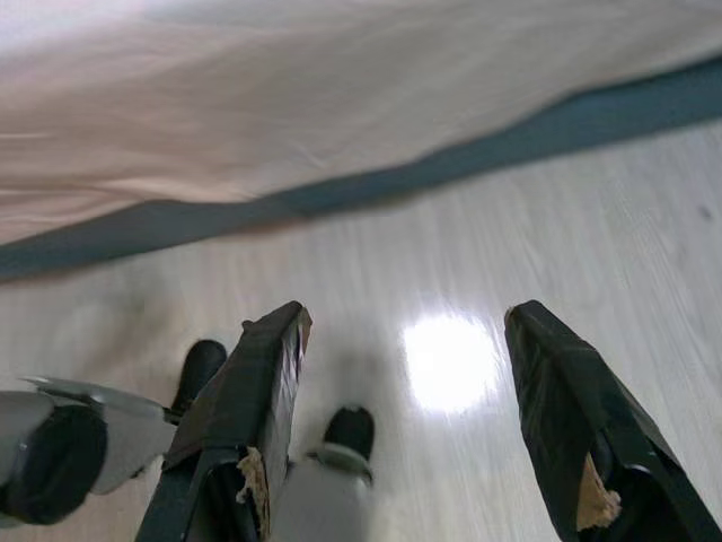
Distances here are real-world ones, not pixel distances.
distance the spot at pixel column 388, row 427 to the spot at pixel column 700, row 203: 54.3 cm
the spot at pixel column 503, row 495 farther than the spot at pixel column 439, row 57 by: 23.5 cm
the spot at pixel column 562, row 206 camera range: 66.3 cm
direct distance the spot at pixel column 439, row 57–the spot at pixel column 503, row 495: 52.9 cm
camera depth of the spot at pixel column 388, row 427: 61.9 cm
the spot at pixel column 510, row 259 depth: 65.5 cm
